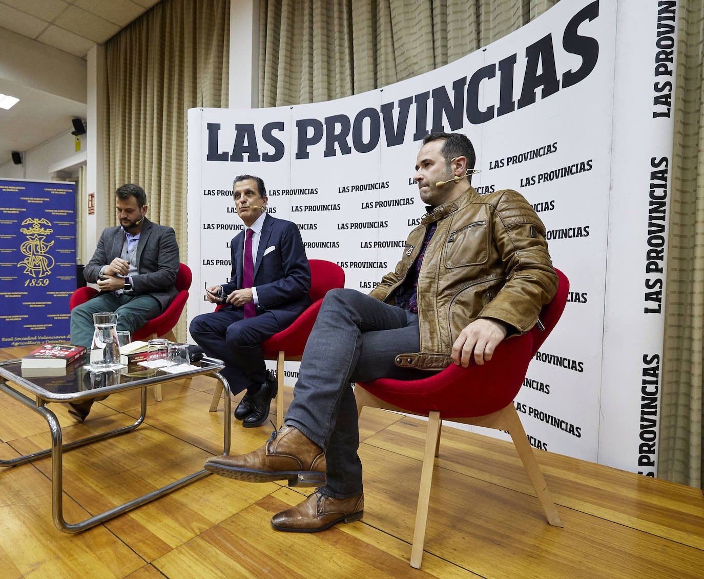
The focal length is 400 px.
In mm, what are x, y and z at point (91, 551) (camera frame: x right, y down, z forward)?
(-712, 716, 1084)

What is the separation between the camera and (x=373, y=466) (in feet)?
5.34

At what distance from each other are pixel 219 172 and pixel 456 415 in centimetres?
279

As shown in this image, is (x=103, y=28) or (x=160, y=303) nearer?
(x=160, y=303)

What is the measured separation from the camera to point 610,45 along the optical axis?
1.60m

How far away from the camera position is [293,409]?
1.02m

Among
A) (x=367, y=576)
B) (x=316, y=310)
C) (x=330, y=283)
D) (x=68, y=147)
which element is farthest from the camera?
(x=68, y=147)

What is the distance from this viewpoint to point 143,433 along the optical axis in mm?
1911

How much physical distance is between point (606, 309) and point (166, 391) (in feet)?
8.30

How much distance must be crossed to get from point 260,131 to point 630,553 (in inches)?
126

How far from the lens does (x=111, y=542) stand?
1123 millimetres

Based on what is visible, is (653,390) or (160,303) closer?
(653,390)

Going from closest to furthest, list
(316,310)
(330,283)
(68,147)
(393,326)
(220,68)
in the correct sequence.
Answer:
(393,326) → (316,310) → (330,283) → (220,68) → (68,147)

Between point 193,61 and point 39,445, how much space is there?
3807 mm

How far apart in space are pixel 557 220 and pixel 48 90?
6.07 meters

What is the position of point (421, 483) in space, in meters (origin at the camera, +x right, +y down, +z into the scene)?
(0.19, 0.53, 1.07)

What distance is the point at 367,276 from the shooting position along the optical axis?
8.94 ft

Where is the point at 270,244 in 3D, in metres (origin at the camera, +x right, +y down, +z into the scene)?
(-0.46, -0.25, 2.26)

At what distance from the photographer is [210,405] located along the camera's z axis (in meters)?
2.30

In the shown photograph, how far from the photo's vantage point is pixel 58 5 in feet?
13.7

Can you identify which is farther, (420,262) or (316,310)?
(316,310)

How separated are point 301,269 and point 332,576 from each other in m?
1.48

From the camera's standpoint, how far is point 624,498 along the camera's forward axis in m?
1.40
